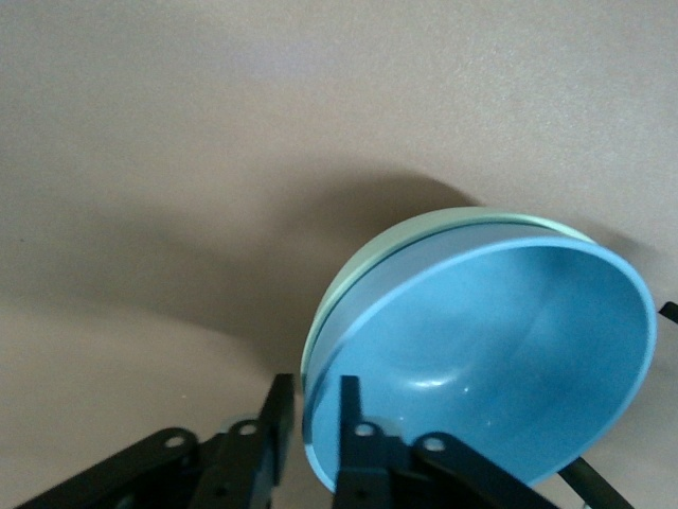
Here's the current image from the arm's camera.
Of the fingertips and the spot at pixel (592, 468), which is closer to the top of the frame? The fingertips are closer to the top edge than the spot at pixel (592, 468).
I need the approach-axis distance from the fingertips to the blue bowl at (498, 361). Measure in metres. Approx. 0.035 metres.
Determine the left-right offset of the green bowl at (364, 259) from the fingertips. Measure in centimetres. Roughly 1.8 centimetres right.
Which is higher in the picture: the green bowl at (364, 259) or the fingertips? In the picture, the green bowl at (364, 259) appears higher than the fingertips.
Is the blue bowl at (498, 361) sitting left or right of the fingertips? It's right for the blue bowl at (498, 361).
